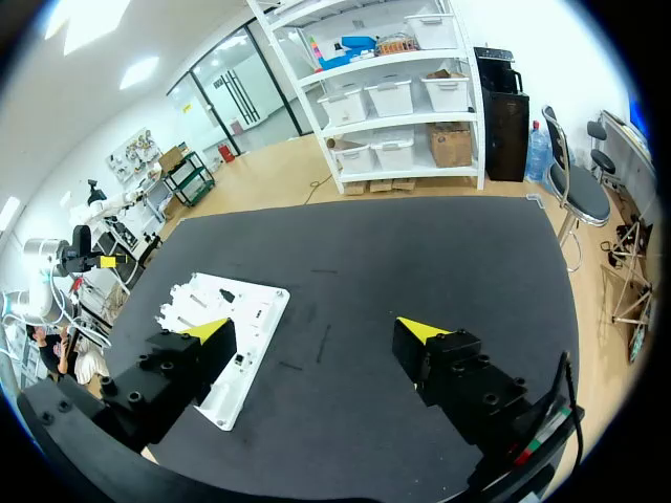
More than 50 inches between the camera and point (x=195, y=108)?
Yes.
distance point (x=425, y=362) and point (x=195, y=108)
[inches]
Estimated: 172.6 inches.
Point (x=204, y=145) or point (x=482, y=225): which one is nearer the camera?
That would be point (x=482, y=225).
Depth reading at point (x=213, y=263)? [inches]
The depth is 19.8 inches.
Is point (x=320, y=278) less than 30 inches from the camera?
Yes.
